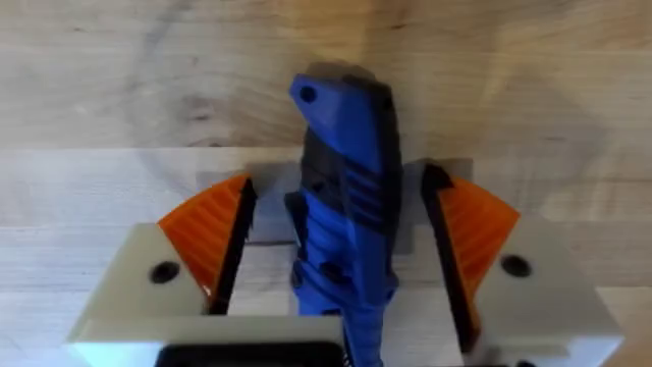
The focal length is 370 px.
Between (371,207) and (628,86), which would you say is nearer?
(371,207)

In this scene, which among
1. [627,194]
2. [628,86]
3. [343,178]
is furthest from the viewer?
[627,194]

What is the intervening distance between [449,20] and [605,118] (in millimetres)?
102

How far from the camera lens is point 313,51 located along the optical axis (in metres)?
0.189

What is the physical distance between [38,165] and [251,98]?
127mm

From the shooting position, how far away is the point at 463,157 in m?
0.208

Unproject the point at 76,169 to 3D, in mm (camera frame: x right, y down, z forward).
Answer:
(-142, -5, 209)

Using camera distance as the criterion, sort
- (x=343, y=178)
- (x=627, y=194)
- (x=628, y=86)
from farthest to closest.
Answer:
(x=627, y=194), (x=628, y=86), (x=343, y=178)

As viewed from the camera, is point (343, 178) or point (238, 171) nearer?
point (343, 178)

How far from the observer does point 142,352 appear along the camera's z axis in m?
0.137

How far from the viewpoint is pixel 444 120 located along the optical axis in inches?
7.91

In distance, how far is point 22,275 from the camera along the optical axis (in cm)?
23.3

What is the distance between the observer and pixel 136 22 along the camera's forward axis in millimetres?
184

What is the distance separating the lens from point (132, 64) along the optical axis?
190mm

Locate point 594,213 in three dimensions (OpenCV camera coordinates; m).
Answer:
(0.155, 0.021, 0.219)

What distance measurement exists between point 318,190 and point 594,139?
6.09 inches

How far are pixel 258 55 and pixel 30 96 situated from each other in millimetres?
123

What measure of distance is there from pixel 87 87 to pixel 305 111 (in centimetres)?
11.5

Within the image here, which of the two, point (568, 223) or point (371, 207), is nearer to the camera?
point (371, 207)

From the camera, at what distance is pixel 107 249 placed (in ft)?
0.745

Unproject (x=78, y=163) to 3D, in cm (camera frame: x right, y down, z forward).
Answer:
(-14.1, -0.8, 20.8)

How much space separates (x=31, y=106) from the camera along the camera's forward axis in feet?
0.649

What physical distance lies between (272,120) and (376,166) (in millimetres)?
65
